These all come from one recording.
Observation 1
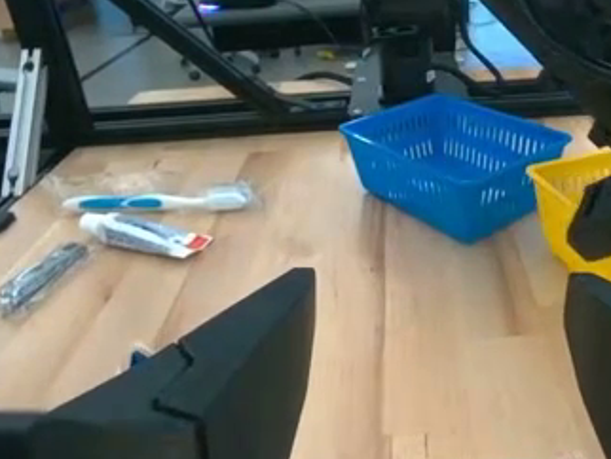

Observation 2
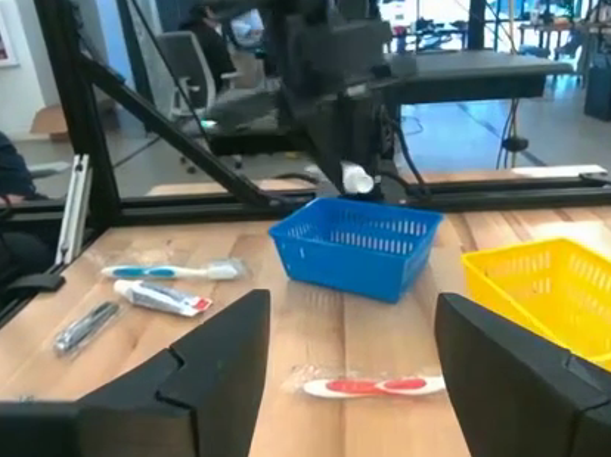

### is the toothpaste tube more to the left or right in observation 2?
left

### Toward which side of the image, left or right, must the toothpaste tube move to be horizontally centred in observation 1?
right

